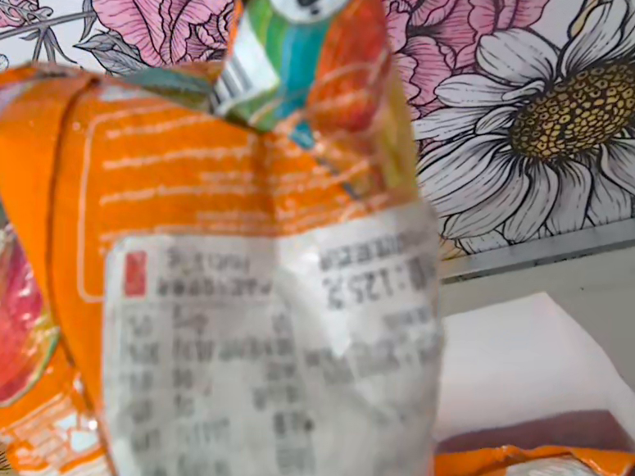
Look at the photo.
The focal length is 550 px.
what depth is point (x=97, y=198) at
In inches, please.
2.7 in
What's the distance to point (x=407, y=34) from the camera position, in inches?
17.0 in
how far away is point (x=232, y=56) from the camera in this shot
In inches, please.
2.9 in
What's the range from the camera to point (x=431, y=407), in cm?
7.3 cm
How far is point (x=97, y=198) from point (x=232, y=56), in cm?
2.6 cm
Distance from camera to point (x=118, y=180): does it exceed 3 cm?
Yes
